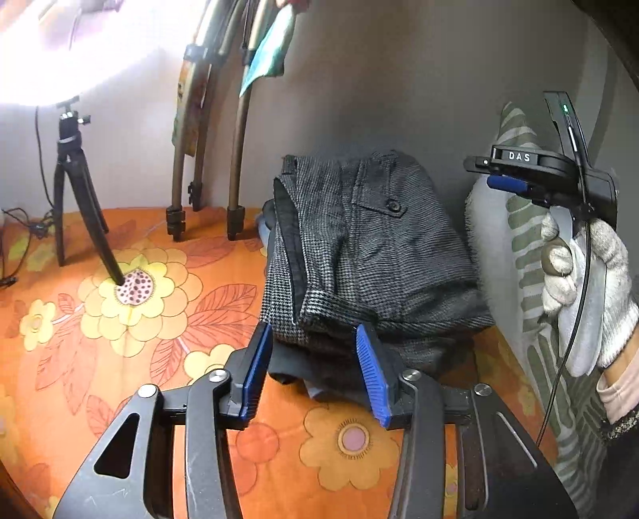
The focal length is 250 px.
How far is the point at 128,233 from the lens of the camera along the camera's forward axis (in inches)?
11.39

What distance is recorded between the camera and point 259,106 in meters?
0.31

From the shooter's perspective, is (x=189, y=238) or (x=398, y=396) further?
(x=189, y=238)

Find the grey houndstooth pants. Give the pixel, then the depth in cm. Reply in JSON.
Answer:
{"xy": [372, 256], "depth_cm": 21.2}

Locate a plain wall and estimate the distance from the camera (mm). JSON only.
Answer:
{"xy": [399, 80], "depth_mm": 311}

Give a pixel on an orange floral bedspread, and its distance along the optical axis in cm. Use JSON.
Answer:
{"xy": [132, 319], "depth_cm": 20.5}

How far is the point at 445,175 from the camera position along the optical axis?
47.5cm

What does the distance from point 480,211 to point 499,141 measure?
18.1 cm

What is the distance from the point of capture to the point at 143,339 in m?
0.20

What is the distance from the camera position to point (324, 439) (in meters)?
0.18

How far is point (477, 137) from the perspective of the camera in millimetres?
413

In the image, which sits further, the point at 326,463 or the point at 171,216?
the point at 171,216

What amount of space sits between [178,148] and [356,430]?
0.36m

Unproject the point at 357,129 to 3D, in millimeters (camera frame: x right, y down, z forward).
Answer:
(74, -228, 367)

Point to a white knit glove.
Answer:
(617, 286)

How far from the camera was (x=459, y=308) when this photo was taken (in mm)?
195

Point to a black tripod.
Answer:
(88, 211)

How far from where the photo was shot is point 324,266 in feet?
0.60

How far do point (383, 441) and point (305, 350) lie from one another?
5.08 inches

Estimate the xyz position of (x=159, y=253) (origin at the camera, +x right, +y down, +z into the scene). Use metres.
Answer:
(-0.207, -0.014, 0.283)

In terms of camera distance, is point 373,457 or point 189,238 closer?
point 373,457

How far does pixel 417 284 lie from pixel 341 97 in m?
0.31
